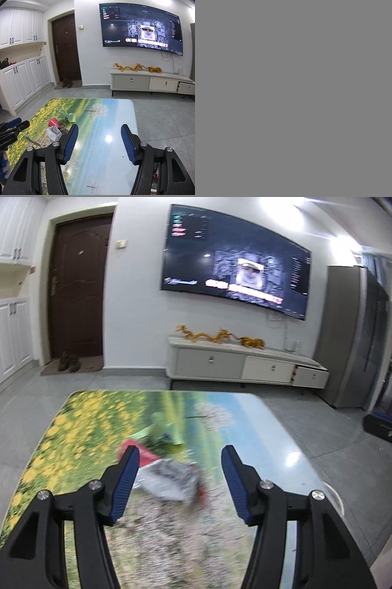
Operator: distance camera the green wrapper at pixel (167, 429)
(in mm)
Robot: ~334 mm
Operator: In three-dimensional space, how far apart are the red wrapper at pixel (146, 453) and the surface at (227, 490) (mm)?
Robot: ~147 mm
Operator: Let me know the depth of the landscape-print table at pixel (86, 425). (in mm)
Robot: ~351 mm
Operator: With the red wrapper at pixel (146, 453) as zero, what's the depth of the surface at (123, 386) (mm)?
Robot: ~1238 mm
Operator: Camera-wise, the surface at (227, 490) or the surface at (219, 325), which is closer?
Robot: The surface at (227, 490)
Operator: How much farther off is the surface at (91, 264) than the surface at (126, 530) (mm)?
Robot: ~1360 mm
